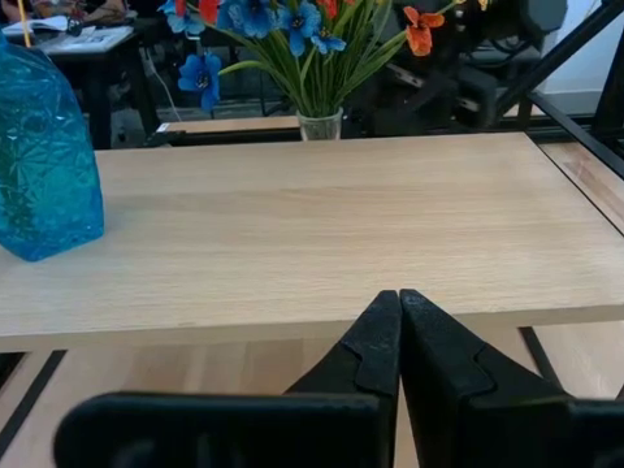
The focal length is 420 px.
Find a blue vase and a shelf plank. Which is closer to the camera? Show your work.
Blue vase: at (7, 142), depth ≈ 19.1 cm
Shelf plank: at (315, 235), depth ≈ 24.2 cm
Depths: 19.1 < 24.2
Closer: blue vase
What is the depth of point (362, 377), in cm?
6.2
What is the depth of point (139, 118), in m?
2.347
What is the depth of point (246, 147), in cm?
34.3
